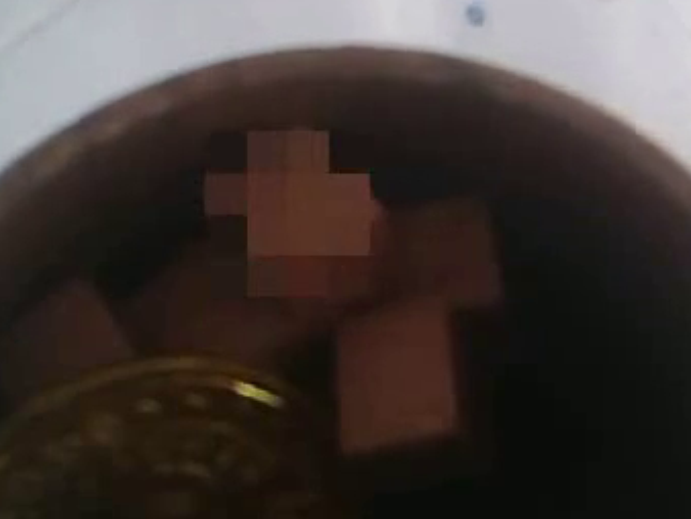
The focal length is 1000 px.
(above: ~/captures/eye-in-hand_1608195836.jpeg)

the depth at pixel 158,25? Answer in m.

Somewhere near 0.472 m.

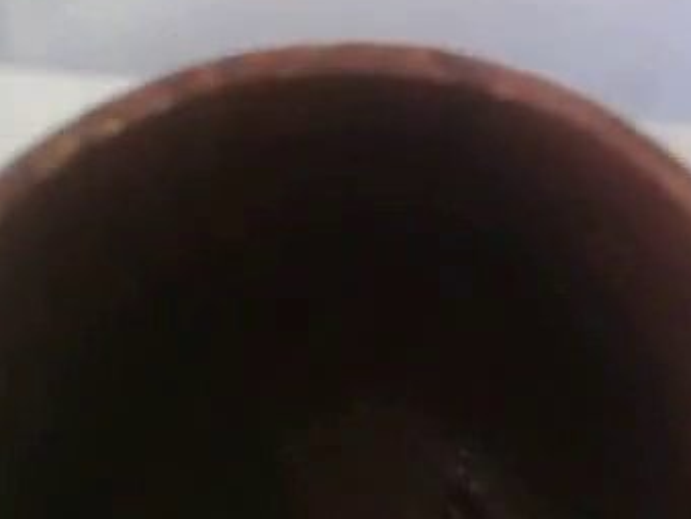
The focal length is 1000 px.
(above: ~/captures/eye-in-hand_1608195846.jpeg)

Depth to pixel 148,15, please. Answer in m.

Maybe 0.365 m.

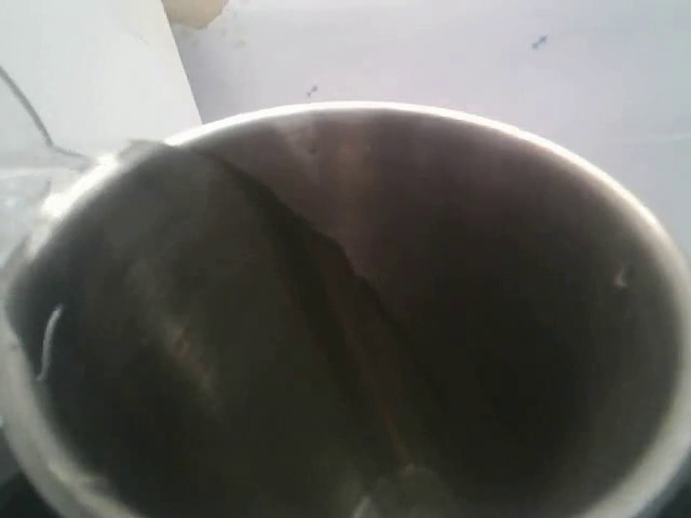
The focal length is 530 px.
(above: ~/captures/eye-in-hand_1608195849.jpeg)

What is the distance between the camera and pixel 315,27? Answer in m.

0.471 m.

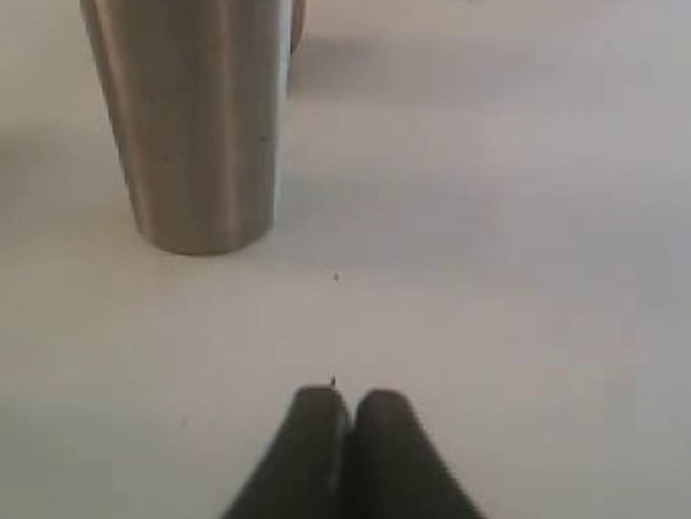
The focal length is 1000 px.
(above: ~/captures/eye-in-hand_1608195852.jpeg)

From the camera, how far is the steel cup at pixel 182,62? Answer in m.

Roughly 0.338 m from the viewpoint.

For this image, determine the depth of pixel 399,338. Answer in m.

Pixel 399,338 sits about 0.368 m away.

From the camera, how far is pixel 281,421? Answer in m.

Maybe 0.334 m.

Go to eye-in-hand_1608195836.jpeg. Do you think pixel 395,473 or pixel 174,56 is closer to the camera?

Pixel 395,473, I think.

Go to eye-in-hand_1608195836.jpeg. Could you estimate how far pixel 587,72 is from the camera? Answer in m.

Its depth is about 0.517 m.

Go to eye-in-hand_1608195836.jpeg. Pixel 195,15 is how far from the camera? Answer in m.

The depth is 0.478 m.

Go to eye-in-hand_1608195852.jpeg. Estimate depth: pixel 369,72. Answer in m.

Around 0.541 m.

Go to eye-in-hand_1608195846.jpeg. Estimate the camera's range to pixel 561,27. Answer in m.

0.373 m or so.

